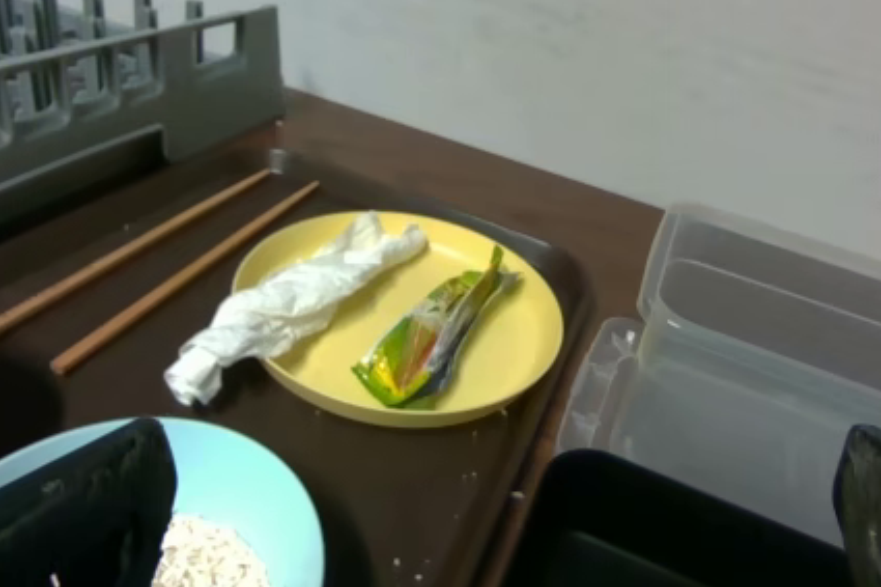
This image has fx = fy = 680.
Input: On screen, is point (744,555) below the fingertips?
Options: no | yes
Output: yes
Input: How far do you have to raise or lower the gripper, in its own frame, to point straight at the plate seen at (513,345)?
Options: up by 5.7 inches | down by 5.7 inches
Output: down by 5.7 inches
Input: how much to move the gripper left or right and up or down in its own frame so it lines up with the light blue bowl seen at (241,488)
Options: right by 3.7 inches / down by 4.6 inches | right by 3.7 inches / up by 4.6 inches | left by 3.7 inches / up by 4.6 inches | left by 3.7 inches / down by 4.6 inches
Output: left by 3.7 inches / down by 4.6 inches
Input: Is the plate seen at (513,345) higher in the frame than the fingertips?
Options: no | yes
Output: yes
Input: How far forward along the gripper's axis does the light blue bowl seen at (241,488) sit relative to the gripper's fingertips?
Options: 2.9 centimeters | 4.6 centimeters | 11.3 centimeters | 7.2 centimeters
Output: 11.3 centimeters
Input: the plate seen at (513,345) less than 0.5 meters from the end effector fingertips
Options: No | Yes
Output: Yes
